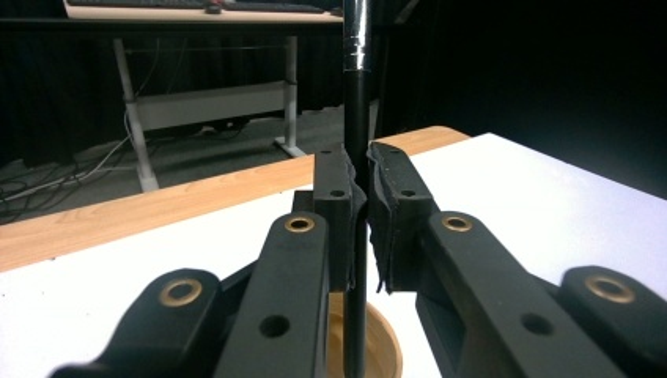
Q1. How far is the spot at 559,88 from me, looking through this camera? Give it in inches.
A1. 32.5 in

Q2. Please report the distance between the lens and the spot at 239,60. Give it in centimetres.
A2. 173.1 cm

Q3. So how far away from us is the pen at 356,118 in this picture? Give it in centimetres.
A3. 9.9 cm

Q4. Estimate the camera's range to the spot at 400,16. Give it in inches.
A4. 52.7 in

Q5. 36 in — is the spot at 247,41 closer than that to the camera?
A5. no

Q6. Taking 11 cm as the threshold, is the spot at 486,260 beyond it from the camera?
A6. no

